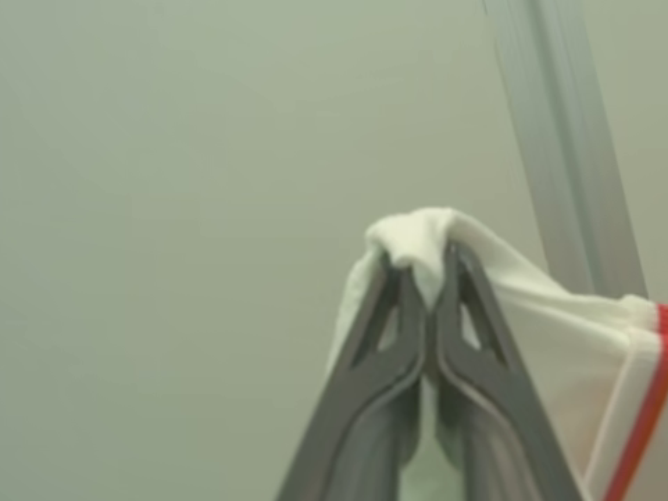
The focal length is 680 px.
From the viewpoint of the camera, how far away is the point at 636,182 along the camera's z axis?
1.400ft

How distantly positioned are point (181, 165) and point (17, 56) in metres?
0.12

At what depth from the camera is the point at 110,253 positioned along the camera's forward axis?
1.475 ft

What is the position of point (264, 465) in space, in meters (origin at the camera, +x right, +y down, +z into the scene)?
(-0.044, 0.143, 0.460)

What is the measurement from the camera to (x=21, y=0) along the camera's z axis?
1.449 feet

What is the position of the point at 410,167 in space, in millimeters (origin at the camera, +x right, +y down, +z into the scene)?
(51, -54, 433)

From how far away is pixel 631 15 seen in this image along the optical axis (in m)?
0.40

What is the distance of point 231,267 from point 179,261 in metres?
0.03

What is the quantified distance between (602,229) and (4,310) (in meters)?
0.39

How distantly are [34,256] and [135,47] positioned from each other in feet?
0.48

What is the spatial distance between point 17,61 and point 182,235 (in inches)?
5.93

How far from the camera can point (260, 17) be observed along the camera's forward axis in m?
0.44

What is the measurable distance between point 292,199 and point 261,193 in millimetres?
20

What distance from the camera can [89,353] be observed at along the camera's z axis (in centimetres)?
45.8

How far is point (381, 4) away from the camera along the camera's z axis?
421 millimetres

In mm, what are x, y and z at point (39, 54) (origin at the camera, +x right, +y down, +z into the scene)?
(-185, -125, 443)

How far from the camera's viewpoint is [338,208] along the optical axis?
44.4 cm

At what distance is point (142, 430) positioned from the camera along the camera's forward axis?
0.46 metres
